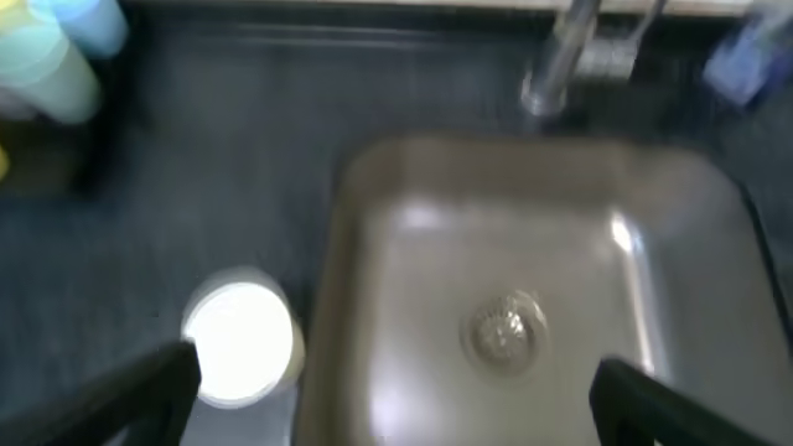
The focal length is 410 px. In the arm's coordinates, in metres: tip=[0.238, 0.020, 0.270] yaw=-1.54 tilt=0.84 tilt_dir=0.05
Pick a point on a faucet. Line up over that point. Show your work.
Faucet: pixel (582, 55)
Where the gripper would land: (400, 372)
Error right in the image ≈ 0.172 m
Error up in the image ≈ 0.297 m
Image right, in the arm's axes = (cos(yaw), sin(yaw)) = (cos(-1.54), sin(-1.54)) = (0.031, -1.000)
Image up, in the arm's axes = (-sin(yaw), cos(yaw)) = (1.000, 0.031)
Move = error right × image right + error up × image up = 0.172 × (0.031, -1.000) + 0.297 × (1.000, 0.031) = (0.302, -0.163) m
Target = tip + move = (0.238, 0.020) + (0.302, -0.163) = (0.540, -0.143) m
Distance to move = √(0.302² + (-0.163)²) = 0.343 m
Lined up before the move (within 0.02 m)? 0.343 ≥ 0.02, so no
